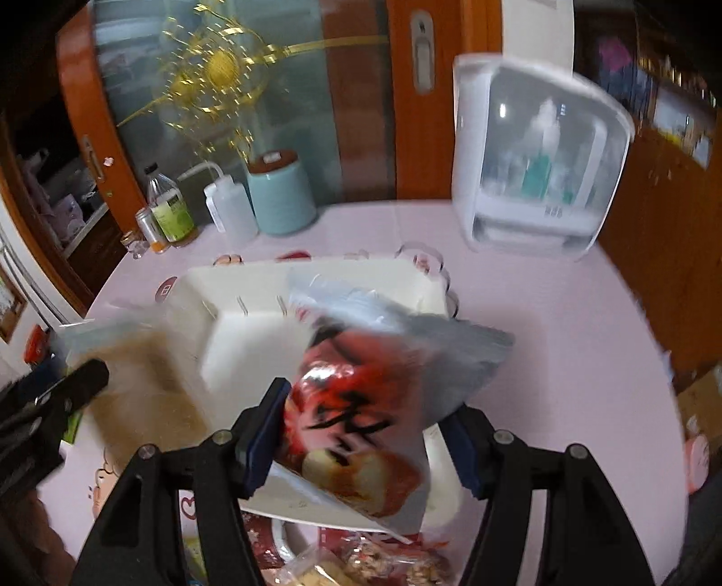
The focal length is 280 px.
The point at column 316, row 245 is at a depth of 44.2 cm.
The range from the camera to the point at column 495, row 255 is 39.6 cm.
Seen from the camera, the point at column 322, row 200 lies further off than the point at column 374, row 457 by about 47.2 cm.
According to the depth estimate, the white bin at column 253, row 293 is 32.6 cm from the camera.
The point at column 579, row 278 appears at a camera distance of 35.3 cm.
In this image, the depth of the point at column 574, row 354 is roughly 27.6 cm.
